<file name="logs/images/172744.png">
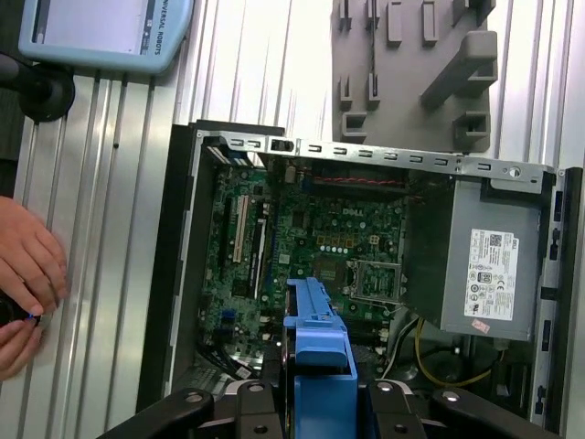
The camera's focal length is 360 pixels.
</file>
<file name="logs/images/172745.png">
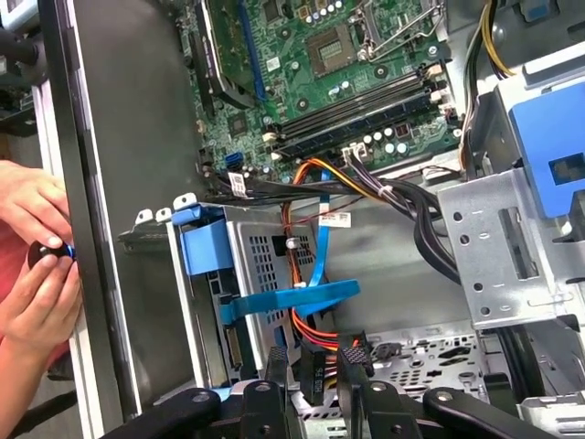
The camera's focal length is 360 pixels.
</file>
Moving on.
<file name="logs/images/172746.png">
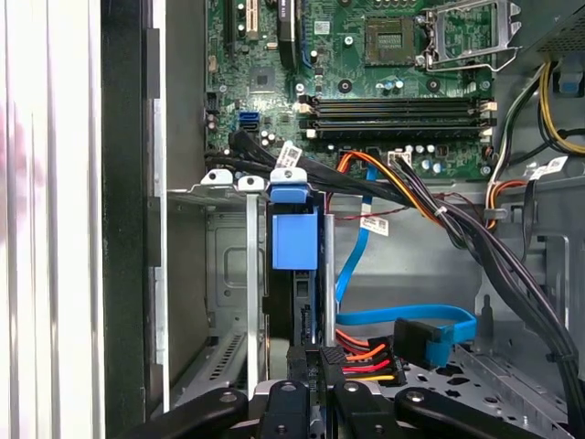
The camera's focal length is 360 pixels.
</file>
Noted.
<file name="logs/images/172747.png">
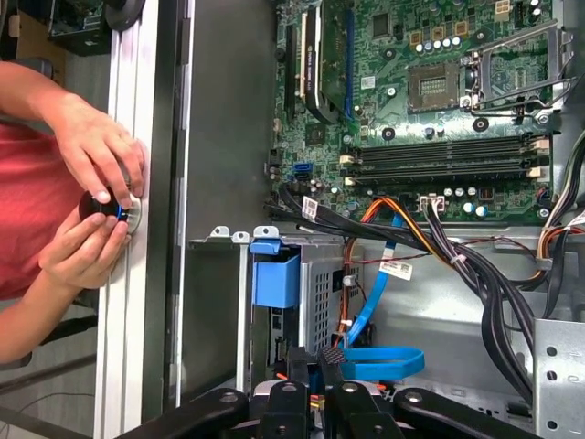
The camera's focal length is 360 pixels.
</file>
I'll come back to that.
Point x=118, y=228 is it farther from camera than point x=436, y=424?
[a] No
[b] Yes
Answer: b
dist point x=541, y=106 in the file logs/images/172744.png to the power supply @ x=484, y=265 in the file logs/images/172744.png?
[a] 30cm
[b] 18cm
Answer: a
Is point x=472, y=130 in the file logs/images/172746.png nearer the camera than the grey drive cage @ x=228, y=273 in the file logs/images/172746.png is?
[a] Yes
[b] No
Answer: a
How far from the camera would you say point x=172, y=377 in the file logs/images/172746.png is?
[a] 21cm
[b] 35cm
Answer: a
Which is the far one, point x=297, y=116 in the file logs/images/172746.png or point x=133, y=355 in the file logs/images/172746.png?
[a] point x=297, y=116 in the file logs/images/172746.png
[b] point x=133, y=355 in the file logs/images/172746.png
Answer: a
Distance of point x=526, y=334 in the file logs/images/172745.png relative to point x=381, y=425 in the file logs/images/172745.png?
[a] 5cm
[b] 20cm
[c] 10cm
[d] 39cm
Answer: c
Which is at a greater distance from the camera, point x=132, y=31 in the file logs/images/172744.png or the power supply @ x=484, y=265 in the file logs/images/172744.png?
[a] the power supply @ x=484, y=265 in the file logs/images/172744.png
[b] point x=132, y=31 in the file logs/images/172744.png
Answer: b
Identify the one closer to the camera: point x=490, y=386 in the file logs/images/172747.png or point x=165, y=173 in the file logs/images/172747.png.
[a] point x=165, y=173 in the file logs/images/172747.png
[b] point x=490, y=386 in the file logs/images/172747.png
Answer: a
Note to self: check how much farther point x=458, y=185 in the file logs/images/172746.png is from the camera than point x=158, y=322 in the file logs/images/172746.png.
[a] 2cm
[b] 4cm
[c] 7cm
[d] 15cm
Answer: d
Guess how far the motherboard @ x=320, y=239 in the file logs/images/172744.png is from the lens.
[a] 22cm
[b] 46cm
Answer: b
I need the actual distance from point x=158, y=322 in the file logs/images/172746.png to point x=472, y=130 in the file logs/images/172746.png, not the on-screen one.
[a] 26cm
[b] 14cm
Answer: a
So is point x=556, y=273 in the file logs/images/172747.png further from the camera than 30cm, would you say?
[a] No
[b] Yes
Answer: a
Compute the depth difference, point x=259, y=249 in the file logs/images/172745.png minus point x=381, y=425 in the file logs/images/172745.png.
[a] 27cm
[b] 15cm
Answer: b
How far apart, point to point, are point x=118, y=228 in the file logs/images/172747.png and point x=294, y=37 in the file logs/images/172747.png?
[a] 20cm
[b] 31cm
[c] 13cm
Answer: b
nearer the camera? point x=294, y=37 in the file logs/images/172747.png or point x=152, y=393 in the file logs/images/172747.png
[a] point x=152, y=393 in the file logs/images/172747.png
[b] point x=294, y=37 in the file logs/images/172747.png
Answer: a
